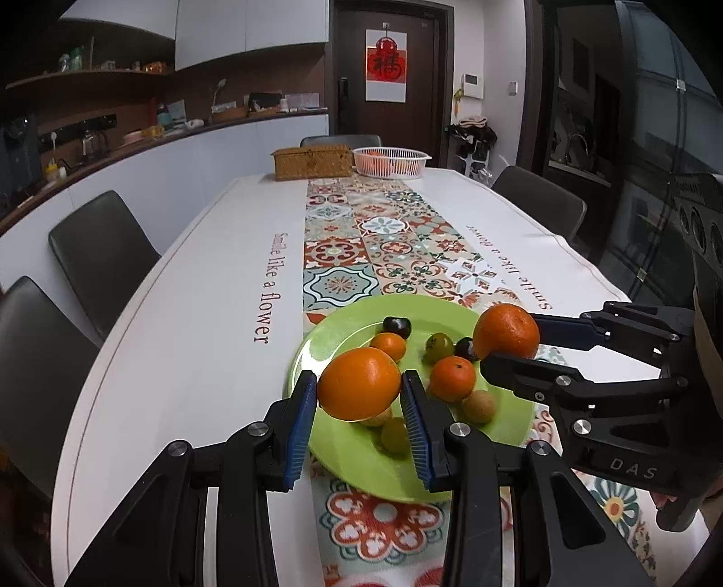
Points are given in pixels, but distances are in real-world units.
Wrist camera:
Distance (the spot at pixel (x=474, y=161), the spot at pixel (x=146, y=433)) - 227 centimetres
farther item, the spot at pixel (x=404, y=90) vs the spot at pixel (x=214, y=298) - The spot at pixel (x=404, y=90)
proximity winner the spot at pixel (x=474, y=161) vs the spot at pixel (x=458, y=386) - The spot at pixel (x=458, y=386)
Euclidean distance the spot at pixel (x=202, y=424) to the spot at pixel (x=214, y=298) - 19 centimetres
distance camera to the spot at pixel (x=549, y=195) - 58 centimetres
